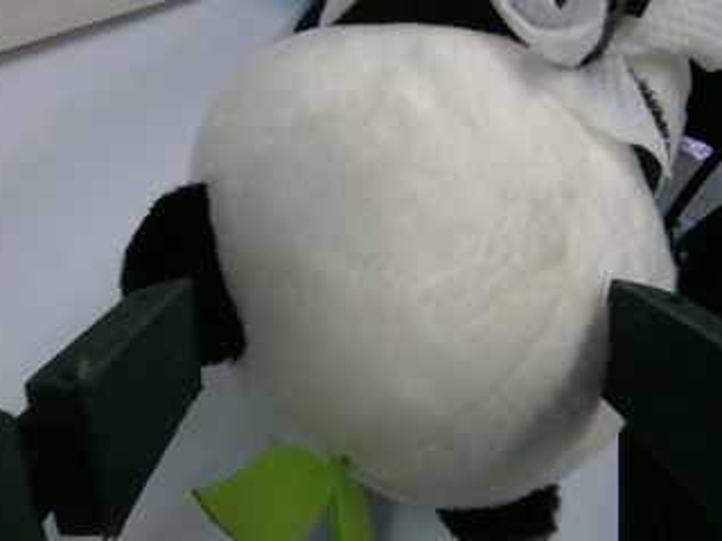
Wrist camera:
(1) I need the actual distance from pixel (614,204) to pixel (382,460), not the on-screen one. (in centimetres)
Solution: I get 8.4 centimetres.
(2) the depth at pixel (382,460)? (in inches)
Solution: Its depth is about 4.7 inches.
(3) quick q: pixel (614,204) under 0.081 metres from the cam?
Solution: No
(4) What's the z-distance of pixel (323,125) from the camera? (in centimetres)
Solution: Close to 11.4 centimetres.
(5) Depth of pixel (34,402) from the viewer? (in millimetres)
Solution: Depth: 60 millimetres.
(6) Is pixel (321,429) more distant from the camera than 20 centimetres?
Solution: No
